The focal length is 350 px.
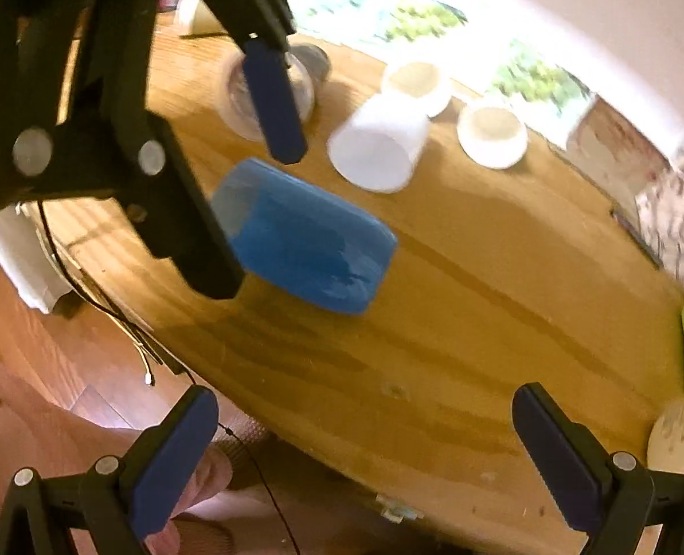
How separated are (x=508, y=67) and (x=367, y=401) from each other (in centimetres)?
51.6

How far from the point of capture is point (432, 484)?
0.17m

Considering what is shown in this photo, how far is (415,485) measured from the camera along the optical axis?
0.570 ft

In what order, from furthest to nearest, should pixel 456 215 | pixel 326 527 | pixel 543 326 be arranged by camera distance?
pixel 326 527 → pixel 456 215 → pixel 543 326

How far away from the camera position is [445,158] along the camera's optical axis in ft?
1.10

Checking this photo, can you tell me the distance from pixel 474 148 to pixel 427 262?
0.17m

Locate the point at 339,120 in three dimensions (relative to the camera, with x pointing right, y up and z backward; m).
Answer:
(-0.004, 0.158, -0.333)

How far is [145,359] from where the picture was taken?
829 mm

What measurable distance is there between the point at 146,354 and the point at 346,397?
0.86m

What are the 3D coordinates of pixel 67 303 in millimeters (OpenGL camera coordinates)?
(-854, -75, -848)

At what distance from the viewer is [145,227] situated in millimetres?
69

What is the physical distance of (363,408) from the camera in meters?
0.19

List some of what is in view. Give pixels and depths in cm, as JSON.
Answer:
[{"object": "blue cup", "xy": [303, 236], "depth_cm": 17.7}]

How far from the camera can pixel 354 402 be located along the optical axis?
0.637 ft

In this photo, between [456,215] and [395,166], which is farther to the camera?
[456,215]

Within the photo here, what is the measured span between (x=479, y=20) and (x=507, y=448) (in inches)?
21.57

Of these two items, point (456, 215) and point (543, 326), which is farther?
point (456, 215)

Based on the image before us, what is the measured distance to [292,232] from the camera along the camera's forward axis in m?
0.18
